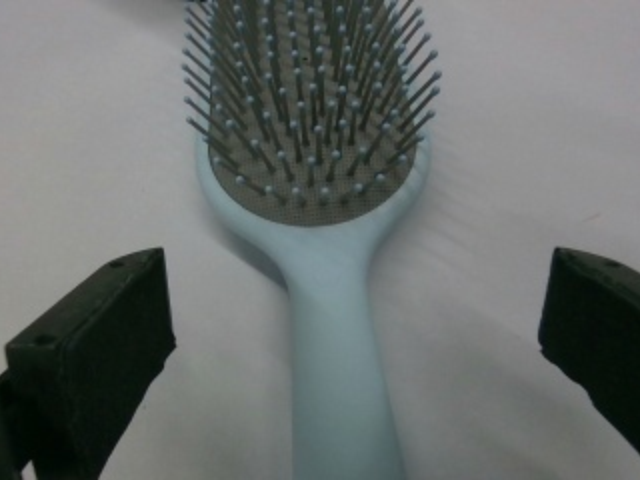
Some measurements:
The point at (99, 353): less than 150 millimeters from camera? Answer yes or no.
Yes
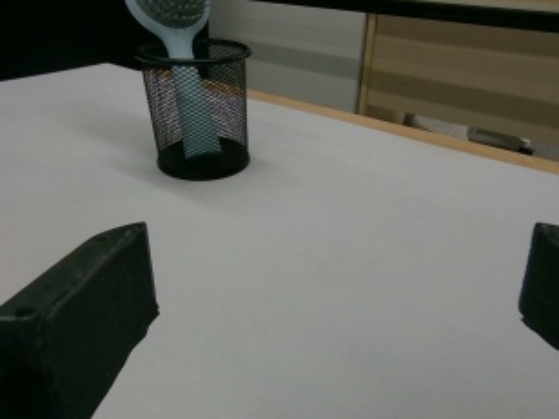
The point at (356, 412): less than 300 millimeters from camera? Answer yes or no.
Yes
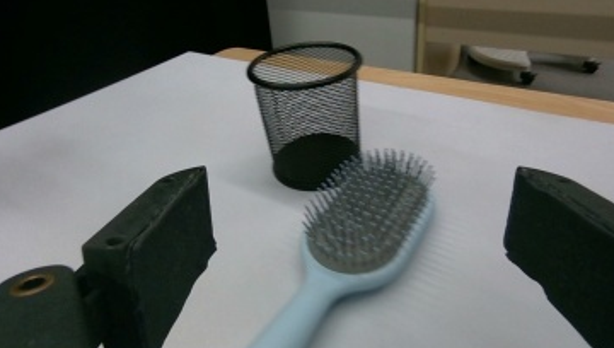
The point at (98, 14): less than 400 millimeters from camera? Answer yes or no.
No
